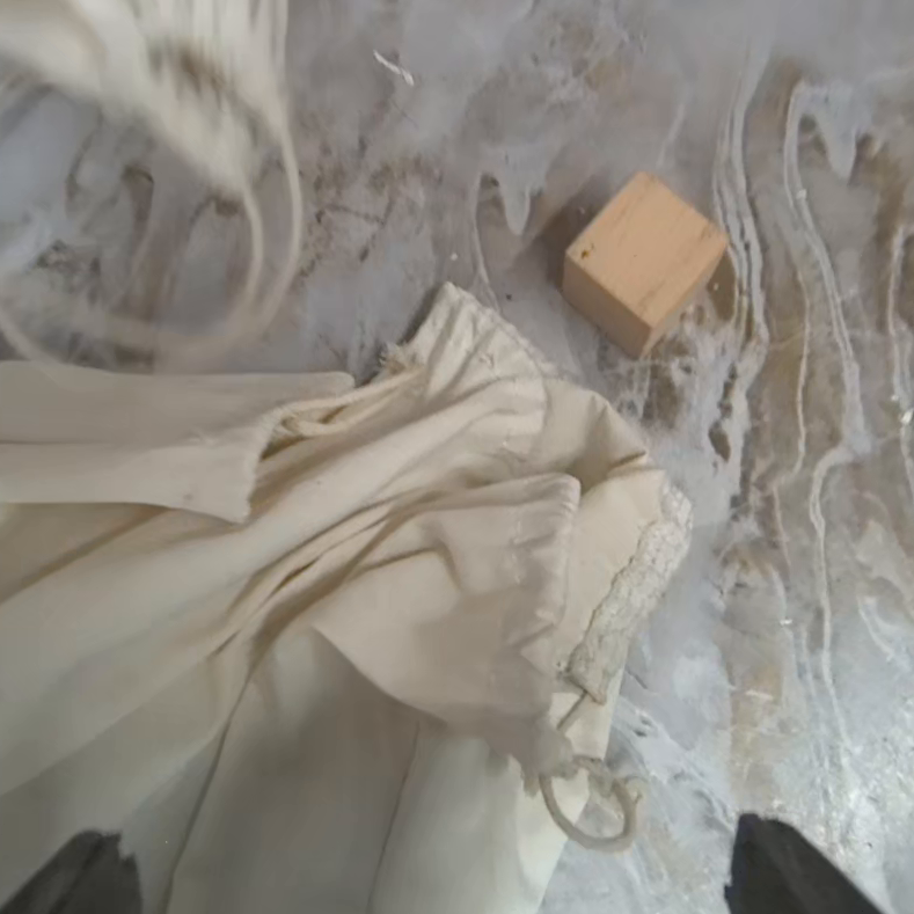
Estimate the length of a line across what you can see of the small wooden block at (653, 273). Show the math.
True size ≈ 3.1 cm
Edge pixels: (592, 222), (688, 303)
Size in pixels = √((688 − 592)² + (303 − 222)²) = 126 px
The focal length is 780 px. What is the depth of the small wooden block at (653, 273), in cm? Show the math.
Distance from the camera = focal length × true size / size in pixels = 780 × 3.1 / 126 = 19.2 cm
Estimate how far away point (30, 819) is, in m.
0.149
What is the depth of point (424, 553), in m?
0.176
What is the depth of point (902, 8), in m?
0.234
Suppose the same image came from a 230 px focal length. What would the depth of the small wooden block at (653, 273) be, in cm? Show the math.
Distance from the camera = focal length × true size / size in pixels = 230 × 3.1 / 126 = 5.7 cm
